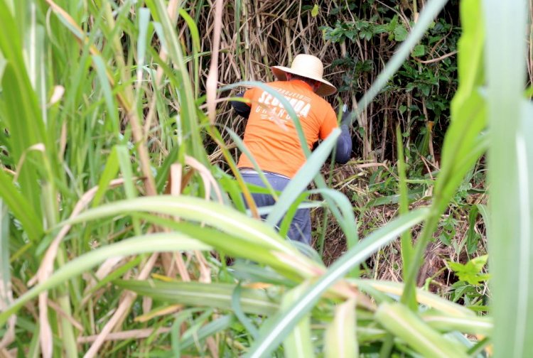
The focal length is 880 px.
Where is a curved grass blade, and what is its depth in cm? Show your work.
Pixel: (196, 214)
Opposite edges: (62, 223), (296, 251)
Span in the image = √((296 - 62)² + (251 - 223)²) = 236 px
Real span ≈ 53.7 cm
Distance = focal length · real span / span in the image = 880 · 53.7 / 236 = 200.2 cm
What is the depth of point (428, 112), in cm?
519.8
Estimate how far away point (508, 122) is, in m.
1.839
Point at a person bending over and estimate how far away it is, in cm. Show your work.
Pixel: (284, 133)
Opposite edges: (288, 237), (300, 54)
Span in the image = √((300 - 288)² + (237 - 54)²) = 183 px
Real span ≈ 93.1 cm
Distance = focal length · real span / span in the image = 880 · 93.1 / 183 = 447.7 cm
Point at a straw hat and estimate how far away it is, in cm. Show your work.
Pixel: (306, 71)
Opposite edges: (273, 66), (336, 89)
Span in the image = √((336 - 273)² + (89 - 66)²) = 67 px
Real span ≈ 35.3 cm
Distance = focal length · real span / span in the image = 880 · 35.3 / 67 = 463.6 cm
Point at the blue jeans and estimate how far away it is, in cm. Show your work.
Pixel: (268, 200)
Opposite edges: (248, 172), (310, 244)
Span in the image = √((310 - 248)² + (244 - 172)²) = 95 px
Real span ≈ 47.2 cm
Distance = focal length · real span / span in the image = 880 · 47.2 / 95 = 437.2 cm
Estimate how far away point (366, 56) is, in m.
5.233
